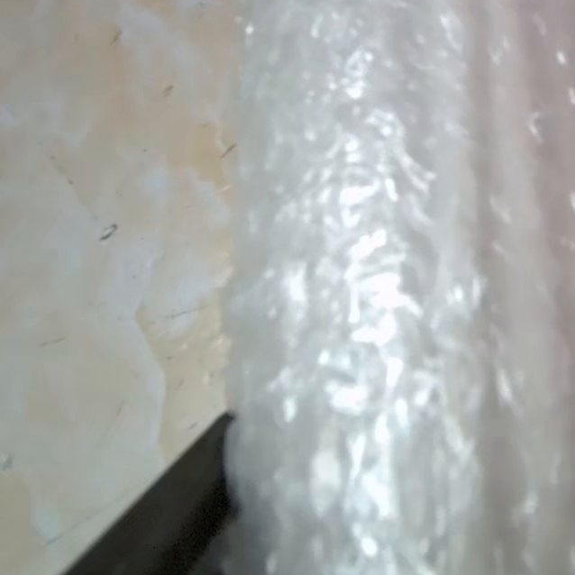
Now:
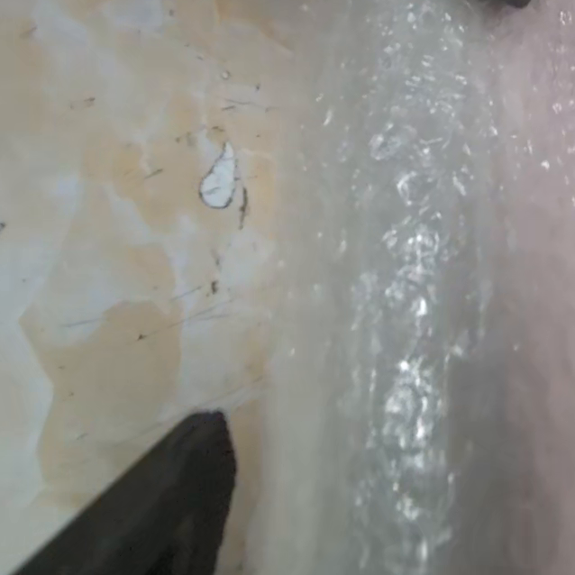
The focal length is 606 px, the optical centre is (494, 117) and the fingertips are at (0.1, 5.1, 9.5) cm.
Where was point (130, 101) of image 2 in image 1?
[201, 79]
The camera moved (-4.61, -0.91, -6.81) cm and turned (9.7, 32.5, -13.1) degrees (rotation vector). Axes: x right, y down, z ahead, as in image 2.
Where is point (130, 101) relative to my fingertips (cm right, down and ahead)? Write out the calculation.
Same point in image 1: (201, 79)
Lens distortion: small
Corrected for the turn = (201, 79) rotated by (-9.7, -32.5, 13.1) degrees = (-454, 25)
Parallax in x = -454 - 130 = -584 px
Pixels from centre = -454 - 494 = -948 px
Depth = (focal length × move right - pixels from centre × move ahead) / parallax = (606 × (-4.61) - (-948) × (-6.81)) / (-584) = (-2793.66 - 6455.88) / (-584) = -9249.54 / (-584) = 15.8 cm
Right of the camera = (x - centre x) × depth / focal length = (130 - 494) × 15.8 / 606 = -9.5 cm
Down from the camera = (y - centre y) × depth / focal length = (101 - 117) × 15.8 / 606 = -0.4 cm
Offset = (right, down, depth) - fingertips = (-9.5, -0.4, 15.8) - (0.1, 5.1, 9.5) = (-9.6, -5.5, 6.3) cm
Between the fingers? no
